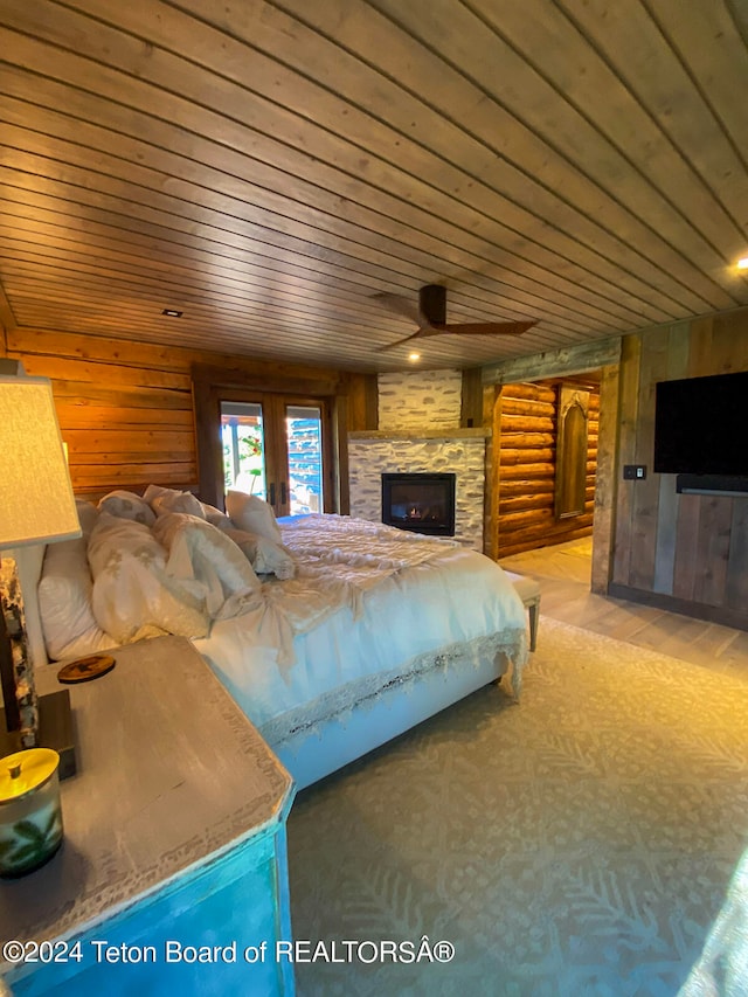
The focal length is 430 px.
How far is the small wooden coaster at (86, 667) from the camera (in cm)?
124.4
